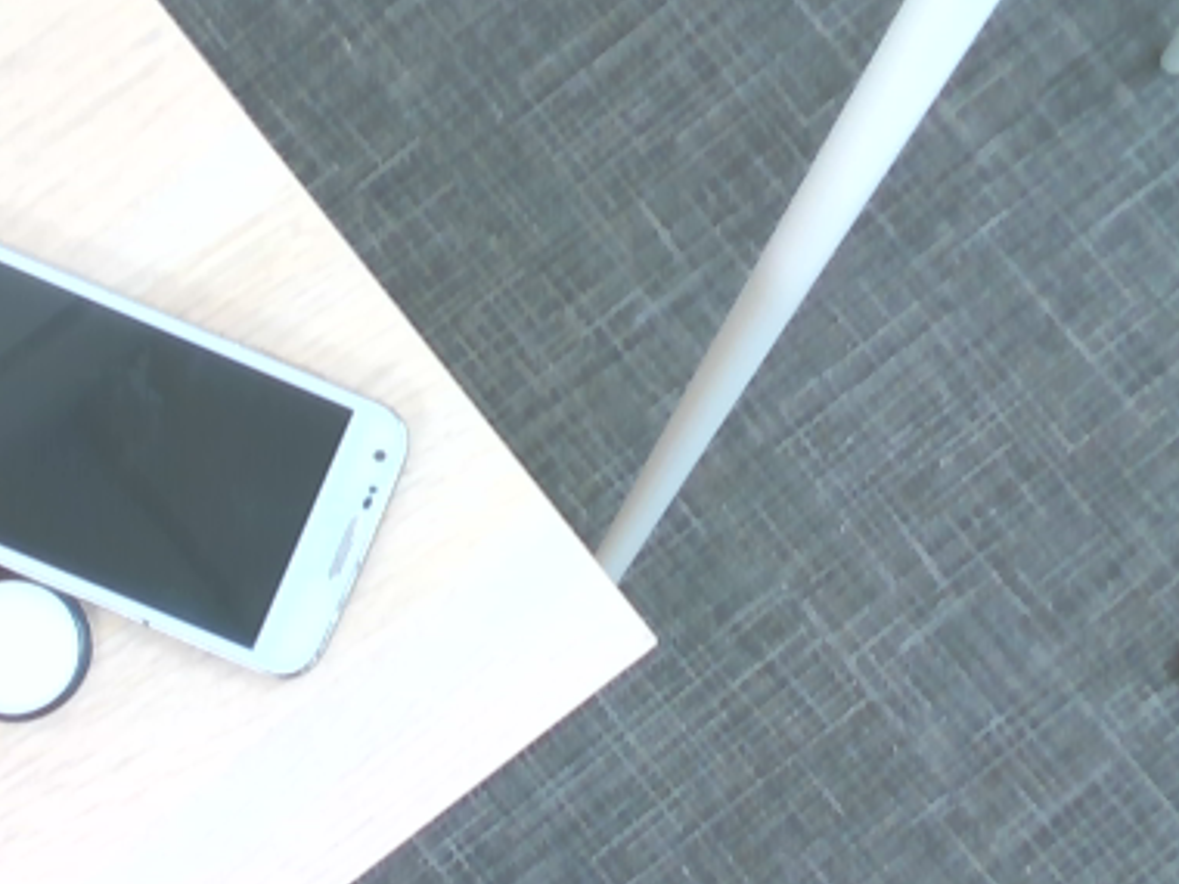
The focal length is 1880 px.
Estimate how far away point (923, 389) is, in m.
1.128
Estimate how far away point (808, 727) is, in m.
1.117
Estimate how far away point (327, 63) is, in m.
1.154
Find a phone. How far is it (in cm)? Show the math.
Position in the image: (113, 448)
Edge pixels: (46, 591), (162, 313)
Apparent size = √((162 − 46)² + (591 − 313)²) = 301 px
Actual size ≈ 7.0 cm
Distance from the camera = focal length × actual size ÷ apparent size = 1880 × 7.0 ÷ 301 = 43.7 cm
